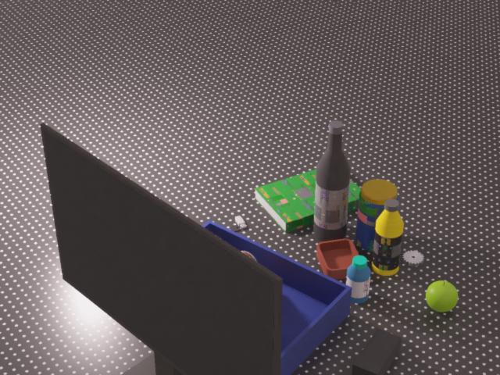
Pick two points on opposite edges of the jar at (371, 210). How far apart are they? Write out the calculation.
Real size ≈ 16.1 cm
Edge pixels: (356, 242), (386, 181)
Size in pixels = √((386 − 356)² + (242 − 181)²) = 68 px
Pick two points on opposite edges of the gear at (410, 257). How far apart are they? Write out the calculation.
Real size ≈ 4.7 cm
Edge pixels: (402, 256), (423, 261)
Size in pixels = √((423 − 402)² + (261 − 256)²) = 22 px
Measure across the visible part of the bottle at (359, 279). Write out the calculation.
Real size ≈ 4.9 cm
Edge pixels: (346, 279), (369, 279)
Size in pixels = 369 − 346 = 23 px
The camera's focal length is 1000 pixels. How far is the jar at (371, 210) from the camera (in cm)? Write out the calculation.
Depth = focal length × real size ÷ size in pixels = 1000 × 16.1 ÷ 68 = 236.8 cm
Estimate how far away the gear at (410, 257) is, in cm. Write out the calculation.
Depth = focal length × real size ÷ size in pixels = 1000 × 4.7 ÷ 22 = 213.6 cm
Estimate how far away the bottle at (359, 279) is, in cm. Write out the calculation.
Depth = focal length × real size ÷ size in pixels = 1000 × 4.9 ÷ 23 = 213.0 cm
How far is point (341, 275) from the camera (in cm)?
220.6
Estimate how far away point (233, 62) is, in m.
3.010
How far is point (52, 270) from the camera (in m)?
2.236
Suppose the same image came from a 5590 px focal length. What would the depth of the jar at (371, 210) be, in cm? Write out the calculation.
Depth = focal length × real size ÷ size in pixels = 5590 × 16.1 ÷ 68 = 1323.5 cm
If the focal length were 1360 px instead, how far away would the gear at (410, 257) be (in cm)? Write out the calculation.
Depth = focal length × real size ÷ size in pixels = 1360 × 4.7 ÷ 22 = 290.5 cm
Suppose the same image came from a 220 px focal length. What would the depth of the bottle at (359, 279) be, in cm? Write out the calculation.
Depth = focal length × real size ÷ size in pixels = 220 × 4.9 ÷ 23 = 46.9 cm
